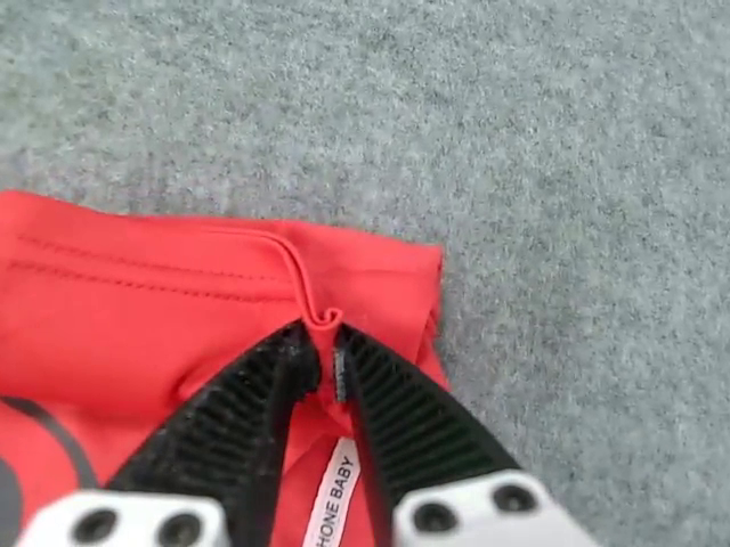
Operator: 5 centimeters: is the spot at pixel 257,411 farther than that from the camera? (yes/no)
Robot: yes
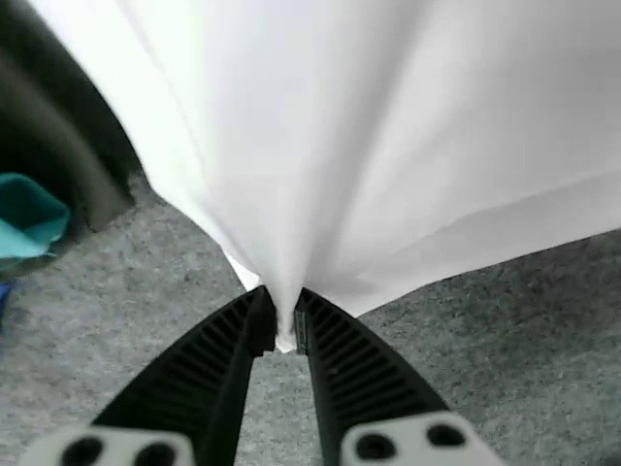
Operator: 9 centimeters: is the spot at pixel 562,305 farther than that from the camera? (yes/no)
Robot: yes
